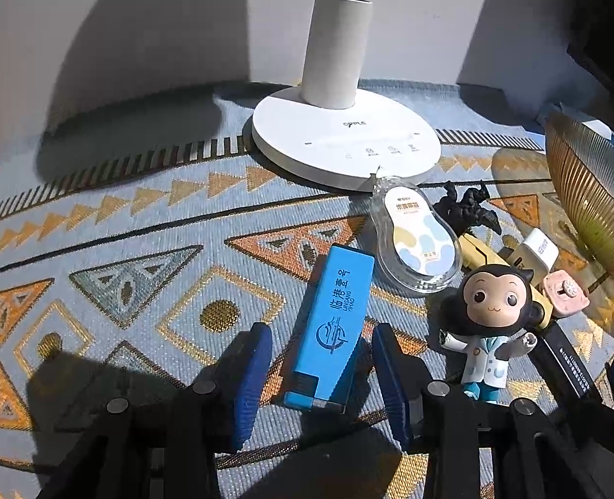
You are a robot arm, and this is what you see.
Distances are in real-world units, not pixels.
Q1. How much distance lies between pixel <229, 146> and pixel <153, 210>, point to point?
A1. 8.1 cm

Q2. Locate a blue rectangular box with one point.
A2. <330, 328>

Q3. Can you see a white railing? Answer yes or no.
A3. No

